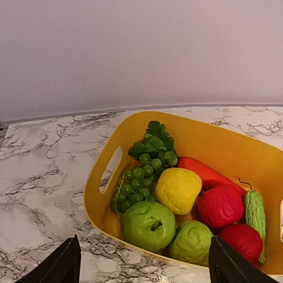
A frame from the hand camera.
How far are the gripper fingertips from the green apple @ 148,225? 15.6 centimetres
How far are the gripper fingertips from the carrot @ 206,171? 27.0 centimetres
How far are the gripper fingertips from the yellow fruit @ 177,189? 19.6 centimetres
